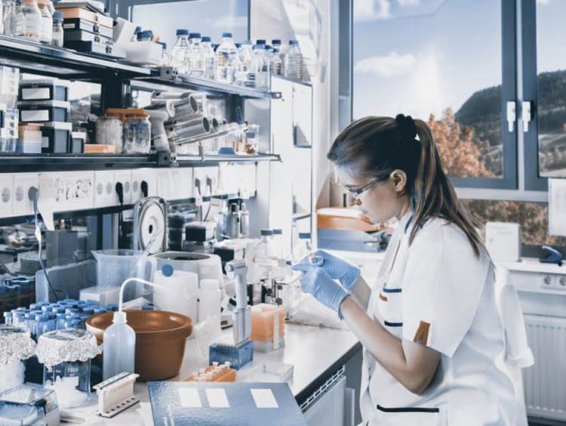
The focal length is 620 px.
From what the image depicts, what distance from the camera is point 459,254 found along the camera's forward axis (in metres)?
1.48

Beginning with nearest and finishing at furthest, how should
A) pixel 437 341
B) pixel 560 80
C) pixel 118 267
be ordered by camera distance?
pixel 437 341
pixel 118 267
pixel 560 80

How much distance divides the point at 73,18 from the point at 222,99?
4.53ft

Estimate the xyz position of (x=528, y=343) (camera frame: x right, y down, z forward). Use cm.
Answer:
(136, 72, 342)

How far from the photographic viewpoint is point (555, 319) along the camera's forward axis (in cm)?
341

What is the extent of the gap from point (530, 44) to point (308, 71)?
1348 mm

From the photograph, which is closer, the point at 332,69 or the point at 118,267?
the point at 118,267

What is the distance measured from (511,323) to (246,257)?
1277mm

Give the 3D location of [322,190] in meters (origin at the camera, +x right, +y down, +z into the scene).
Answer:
(0.28, -0.16, 4.35)

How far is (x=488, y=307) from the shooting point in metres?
1.52

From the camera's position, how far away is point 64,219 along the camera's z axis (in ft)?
6.84

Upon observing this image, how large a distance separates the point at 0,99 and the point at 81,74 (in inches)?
22.6

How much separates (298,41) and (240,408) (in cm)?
289

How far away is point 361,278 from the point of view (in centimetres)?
204

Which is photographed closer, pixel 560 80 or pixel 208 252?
pixel 208 252

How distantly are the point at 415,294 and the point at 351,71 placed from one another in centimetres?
305

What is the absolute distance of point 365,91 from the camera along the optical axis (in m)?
4.27

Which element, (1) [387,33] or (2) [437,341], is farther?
(1) [387,33]

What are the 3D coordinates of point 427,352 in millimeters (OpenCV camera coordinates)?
(339, 327, 1454)

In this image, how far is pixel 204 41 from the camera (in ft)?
8.81

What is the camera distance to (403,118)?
1.61 metres

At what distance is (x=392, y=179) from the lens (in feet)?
5.27

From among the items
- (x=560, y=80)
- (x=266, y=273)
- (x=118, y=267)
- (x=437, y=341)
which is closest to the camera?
(x=437, y=341)
